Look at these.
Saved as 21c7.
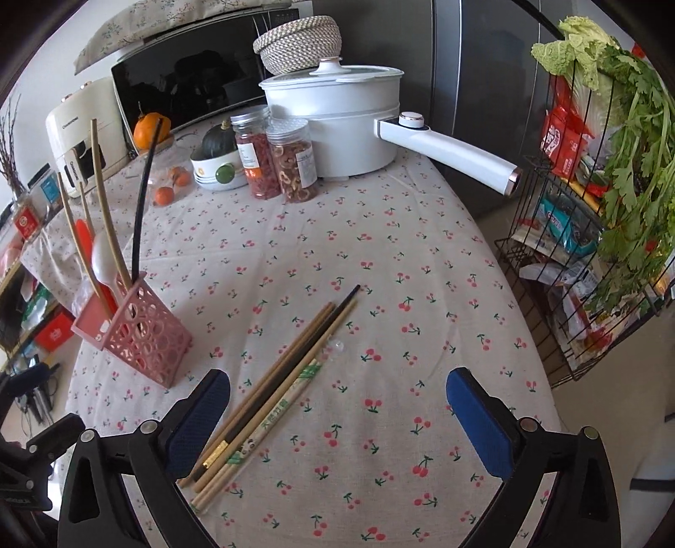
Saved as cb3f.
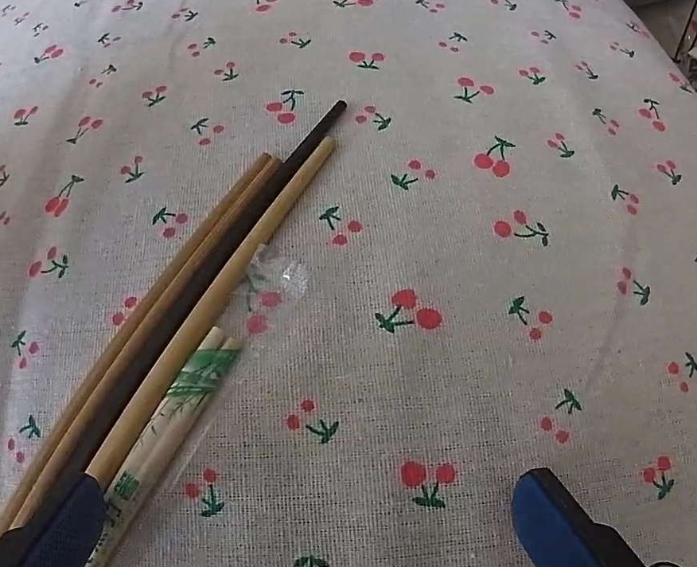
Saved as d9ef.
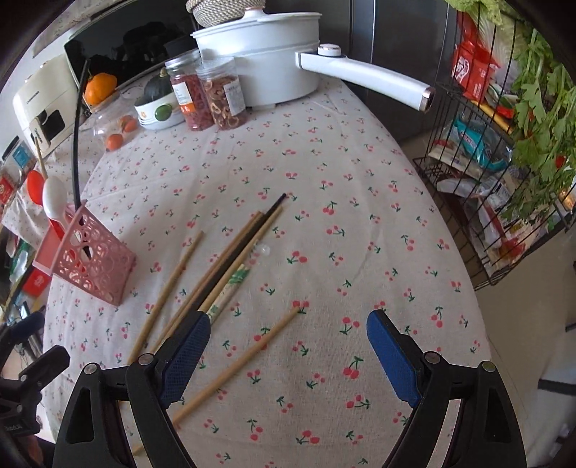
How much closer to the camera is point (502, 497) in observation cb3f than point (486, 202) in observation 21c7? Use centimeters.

61.4

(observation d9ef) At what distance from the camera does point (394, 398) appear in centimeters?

12.9

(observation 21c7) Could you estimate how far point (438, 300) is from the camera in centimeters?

25.2

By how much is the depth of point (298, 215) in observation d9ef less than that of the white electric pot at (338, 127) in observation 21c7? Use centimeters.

8.3

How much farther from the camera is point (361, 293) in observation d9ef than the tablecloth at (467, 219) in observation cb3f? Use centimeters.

3.3

